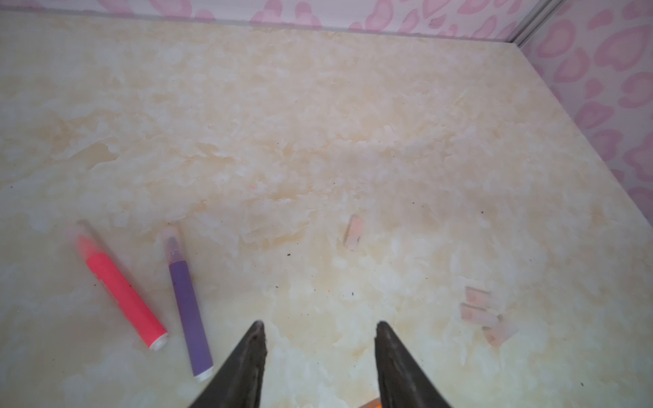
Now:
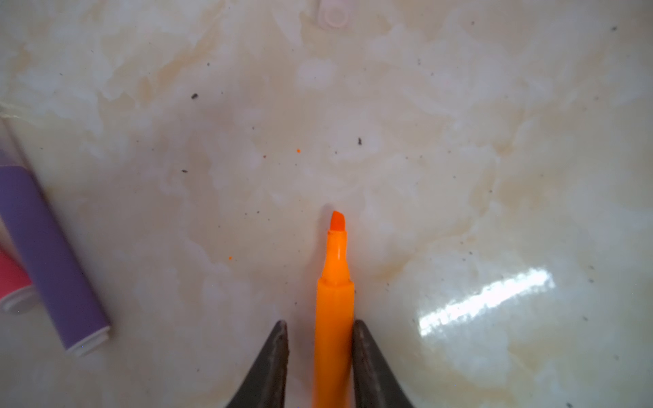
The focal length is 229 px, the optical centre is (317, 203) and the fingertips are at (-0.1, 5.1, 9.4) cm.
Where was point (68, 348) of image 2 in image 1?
[195, 376]
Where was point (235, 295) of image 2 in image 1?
[289, 355]
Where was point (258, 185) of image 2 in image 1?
[310, 301]
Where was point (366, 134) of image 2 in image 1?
[355, 291]
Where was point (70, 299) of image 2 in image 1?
[200, 345]
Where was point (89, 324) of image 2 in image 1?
[207, 363]
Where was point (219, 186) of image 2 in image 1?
[292, 298]
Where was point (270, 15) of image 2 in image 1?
[326, 234]
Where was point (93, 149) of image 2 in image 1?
[228, 262]
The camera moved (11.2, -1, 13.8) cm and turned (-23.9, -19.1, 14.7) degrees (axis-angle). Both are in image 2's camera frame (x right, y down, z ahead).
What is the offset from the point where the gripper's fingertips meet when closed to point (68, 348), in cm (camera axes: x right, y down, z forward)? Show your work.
Same point in image 1: (195, 376)
Lens distortion: small
With the camera's turn undone = (195, 376) rotated by (23.9, 19.1, -14.7) degrees = (319, 259)
Shift in x = 319 - 68 = 251 px
Pixels from centre = 319 - 317 = 2 px
Depth = (focal length * move right - pixels from centre * move ahead) / shift = (229 * 11.2 - 2 * 13.8) / 251 = (2564.8 - 27.6) / 251 = 2537.2 / 251 = 10.1 cm
Right of the camera ~ -11.1 cm
Down from the camera ~ 6.0 cm
Offset = (right, down, depth) - fingertips = (-11.1, 6.0, 10.1) - (-0.1, 5.1, 9.4) = (-11.0, 0.9, 0.7) cm
Between the fingers? no
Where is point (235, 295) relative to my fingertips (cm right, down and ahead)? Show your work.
Same point in image 1: (289, 355)
Lens distortion: small
With the camera's turn undone = (289, 355) rotated by (23.9, 19.1, -14.7) degrees = (388, 238)
Shift in x = 388 - 235 = 153 px
Pixels from centre = 388 - 317 = 71 px
Depth = (focal length * move right - pixels from centre * move ahead) / shift = (229 * 11.2 - 71 * 13.8) / 153 = (2564.8 - 979.8) / 153 = 1585 / 153 = 10.4 cm
Right of the camera ~ -3.7 cm
Down from the camera ~ 3.9 cm
Offset = (right, down, depth) - fingertips = (-3.7, 3.9, 10.4) - (-0.1, 5.1, 9.4) = (-3.6, -1.2, 1.0) cm
Between the fingers? maybe
